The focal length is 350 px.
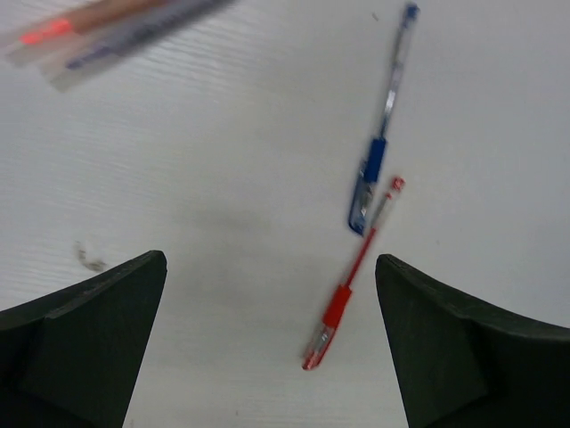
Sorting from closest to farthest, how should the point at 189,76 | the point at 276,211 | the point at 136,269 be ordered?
1. the point at 136,269
2. the point at 189,76
3. the point at 276,211

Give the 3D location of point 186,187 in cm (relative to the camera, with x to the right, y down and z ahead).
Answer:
(-5.8, -1.9, 21.2)

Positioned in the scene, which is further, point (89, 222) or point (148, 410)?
point (148, 410)

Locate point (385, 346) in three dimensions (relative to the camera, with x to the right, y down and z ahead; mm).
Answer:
(78, 96, 261)

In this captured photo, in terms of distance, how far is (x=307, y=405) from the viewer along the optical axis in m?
0.258

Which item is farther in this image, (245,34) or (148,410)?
(148,410)

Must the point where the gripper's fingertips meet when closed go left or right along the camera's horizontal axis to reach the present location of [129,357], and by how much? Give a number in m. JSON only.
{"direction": "left", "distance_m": 0.046}

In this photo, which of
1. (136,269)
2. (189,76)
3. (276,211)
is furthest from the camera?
(276,211)

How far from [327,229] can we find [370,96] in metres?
0.090

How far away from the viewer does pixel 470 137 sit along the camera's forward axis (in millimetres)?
242

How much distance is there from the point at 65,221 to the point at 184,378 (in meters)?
0.128

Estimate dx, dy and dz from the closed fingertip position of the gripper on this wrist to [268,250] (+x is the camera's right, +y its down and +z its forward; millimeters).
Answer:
(-3, 3, 80)

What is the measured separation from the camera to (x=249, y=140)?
0.214m

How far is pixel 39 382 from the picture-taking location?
73 millimetres

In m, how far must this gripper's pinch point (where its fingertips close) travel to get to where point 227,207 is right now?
0.079

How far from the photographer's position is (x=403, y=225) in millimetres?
245

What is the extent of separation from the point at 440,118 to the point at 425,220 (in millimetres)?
71

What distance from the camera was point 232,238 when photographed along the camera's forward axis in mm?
224

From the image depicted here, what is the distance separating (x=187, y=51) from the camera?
19.8 cm

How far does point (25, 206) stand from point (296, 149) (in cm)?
16.2

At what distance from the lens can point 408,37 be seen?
0.721ft

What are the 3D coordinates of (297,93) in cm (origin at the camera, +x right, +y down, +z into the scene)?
(1.0, -7.8, 21.4)

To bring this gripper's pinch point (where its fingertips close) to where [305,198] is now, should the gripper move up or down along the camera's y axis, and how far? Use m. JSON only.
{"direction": "up", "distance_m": 0.030}

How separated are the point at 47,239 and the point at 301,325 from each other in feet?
0.557

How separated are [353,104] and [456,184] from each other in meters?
0.096

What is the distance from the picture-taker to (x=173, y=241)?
217 millimetres

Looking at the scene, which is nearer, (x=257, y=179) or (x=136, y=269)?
(x=136, y=269)
